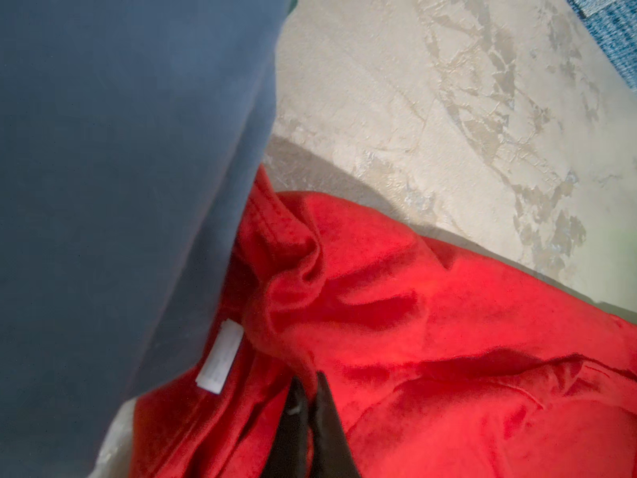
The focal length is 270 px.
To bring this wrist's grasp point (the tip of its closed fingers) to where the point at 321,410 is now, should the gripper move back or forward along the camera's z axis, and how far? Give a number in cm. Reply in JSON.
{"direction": "back", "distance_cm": 2.1}

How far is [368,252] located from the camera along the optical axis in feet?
0.471

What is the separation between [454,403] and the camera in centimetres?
17.9

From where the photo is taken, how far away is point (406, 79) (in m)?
0.172

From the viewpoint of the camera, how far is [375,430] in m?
0.160

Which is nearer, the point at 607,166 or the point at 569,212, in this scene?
the point at 569,212

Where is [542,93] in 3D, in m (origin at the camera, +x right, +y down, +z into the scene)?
(0.200, -0.122, 0.243)

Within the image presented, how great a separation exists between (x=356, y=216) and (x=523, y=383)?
19.7cm

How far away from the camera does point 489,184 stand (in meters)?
0.212

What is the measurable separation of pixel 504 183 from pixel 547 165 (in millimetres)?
68

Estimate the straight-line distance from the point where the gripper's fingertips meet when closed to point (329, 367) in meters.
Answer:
0.041

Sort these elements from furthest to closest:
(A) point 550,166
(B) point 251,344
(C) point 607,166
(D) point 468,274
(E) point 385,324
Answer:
1. (C) point 607,166
2. (A) point 550,166
3. (D) point 468,274
4. (E) point 385,324
5. (B) point 251,344

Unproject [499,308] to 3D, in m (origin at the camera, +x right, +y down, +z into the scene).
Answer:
(0.138, 0.050, 0.210)

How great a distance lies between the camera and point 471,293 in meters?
0.196

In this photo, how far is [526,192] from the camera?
0.236m

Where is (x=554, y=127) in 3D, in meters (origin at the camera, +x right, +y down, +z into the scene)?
(0.219, -0.097, 0.253)

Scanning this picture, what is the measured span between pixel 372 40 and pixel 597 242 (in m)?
0.325

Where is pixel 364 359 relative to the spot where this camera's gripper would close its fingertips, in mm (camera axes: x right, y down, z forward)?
(28, 12, 51)

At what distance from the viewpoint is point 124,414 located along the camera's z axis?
0.363ft

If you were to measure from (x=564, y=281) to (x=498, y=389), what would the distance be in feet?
0.474

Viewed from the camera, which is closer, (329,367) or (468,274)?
(329,367)

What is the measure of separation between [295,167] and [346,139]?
3.7 cm

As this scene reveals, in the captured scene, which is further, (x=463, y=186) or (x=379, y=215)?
(x=463, y=186)

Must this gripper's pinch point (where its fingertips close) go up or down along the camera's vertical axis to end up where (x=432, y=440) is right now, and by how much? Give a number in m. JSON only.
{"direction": "down", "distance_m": 0.069}

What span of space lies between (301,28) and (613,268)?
41.5 centimetres

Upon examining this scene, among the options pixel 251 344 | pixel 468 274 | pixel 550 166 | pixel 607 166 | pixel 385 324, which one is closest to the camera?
pixel 251 344

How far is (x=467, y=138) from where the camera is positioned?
0.199 m
